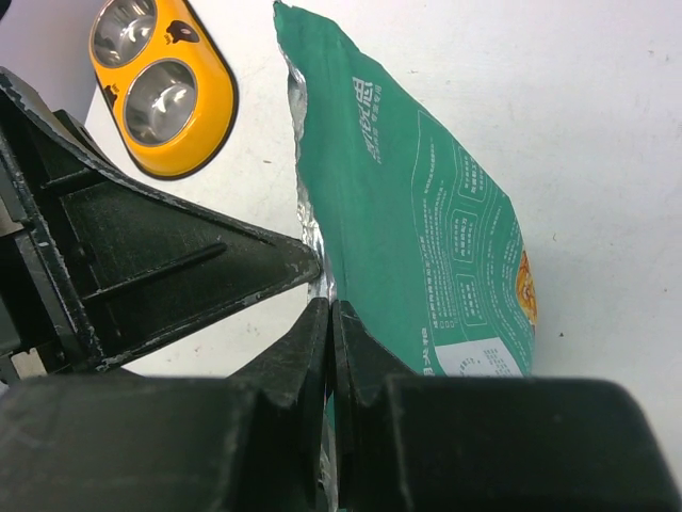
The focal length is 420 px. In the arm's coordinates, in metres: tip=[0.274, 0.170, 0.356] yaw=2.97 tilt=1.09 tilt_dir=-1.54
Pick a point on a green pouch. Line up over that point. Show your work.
Green pouch: pixel (420, 228)
Spot straight below the gripper: (446, 323)
Gap right in the image ~ 0.023 m, ignoring height (the point only appears left of the landing spot because of the viewpoint)
Gap up in the image ~ 0.041 m
Image right, in the arm's axes = (cos(yaw), sin(yaw)) = (cos(2.97), sin(2.97)) = (-0.985, 0.171)
Image up, in the arm's axes = (-sin(yaw), cos(yaw)) = (-0.171, -0.985)
Move = gap right * image right + gap up * image up = 0.023 * (-0.985, 0.171) + 0.041 * (-0.171, -0.985) = (-0.030, -0.036) m
Target = tip + move = (0.274, 0.170) + (-0.030, -0.036) = (0.244, 0.134) m
Length of the move = sqrt((-0.030)**2 + (-0.036)**2) = 0.047 m
Lined up already (within 0.02 m)? 0.047 >= 0.02, so no
